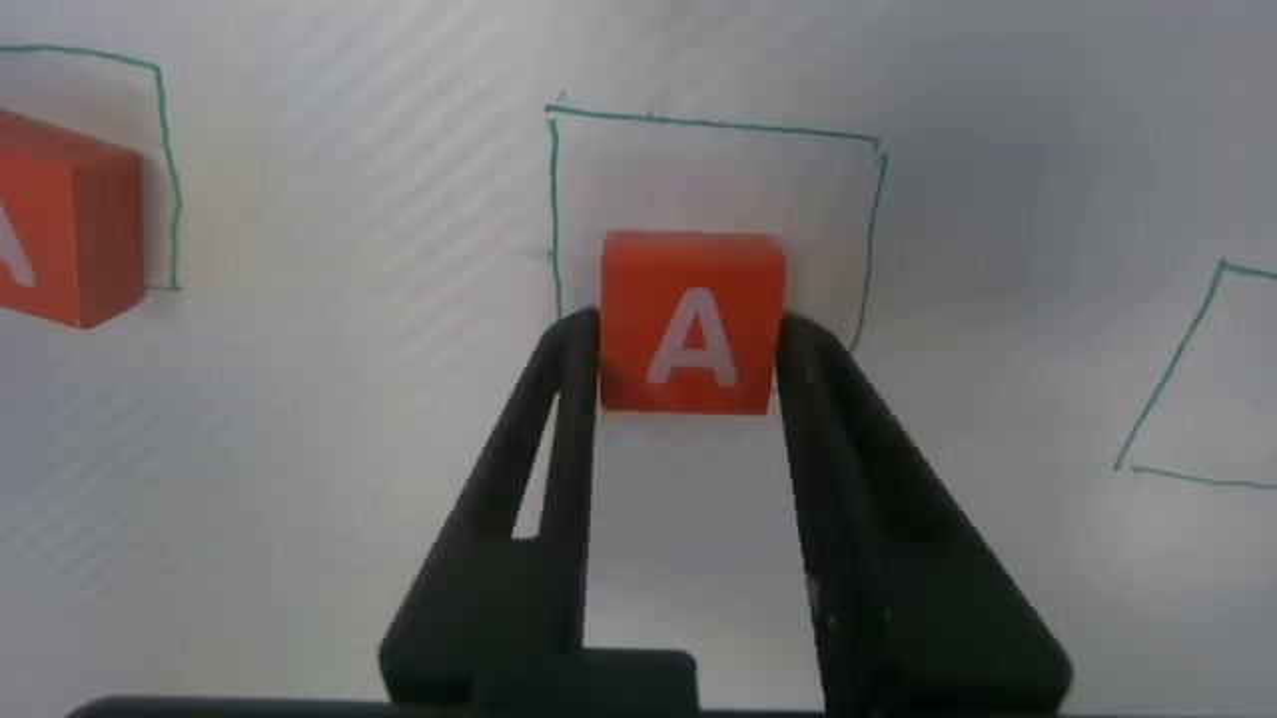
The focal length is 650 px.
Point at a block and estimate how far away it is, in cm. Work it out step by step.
Pixel: (693, 286)
Opposite edges: (689, 411), (694, 231)
Apparent size = sqrt((694 - 689)^2 + (411 - 231)^2) = 180 px
Physical size ≈ 3.1 cm
Distance from the camera = focal length * physical size / apparent size = 650 * 3.1 / 180 = 11.2 cm
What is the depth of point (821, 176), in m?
0.111
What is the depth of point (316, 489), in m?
0.143
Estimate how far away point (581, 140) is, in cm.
11.0
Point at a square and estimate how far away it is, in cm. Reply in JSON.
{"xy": [1204, 429], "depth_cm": 13.2}
